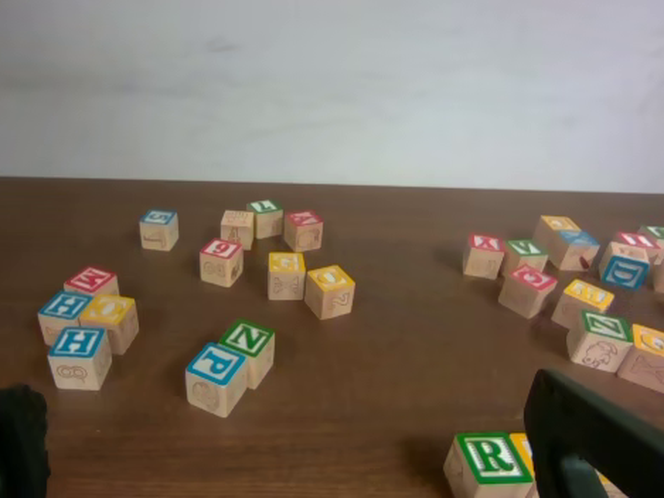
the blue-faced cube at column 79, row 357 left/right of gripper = left
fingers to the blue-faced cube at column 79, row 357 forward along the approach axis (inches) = 6.4
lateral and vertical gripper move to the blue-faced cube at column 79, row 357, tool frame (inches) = left by 4.8, down by 4.9
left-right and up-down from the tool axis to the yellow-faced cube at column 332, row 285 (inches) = right by 2.0, down by 4.9
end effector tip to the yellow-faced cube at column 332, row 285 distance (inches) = 11.3
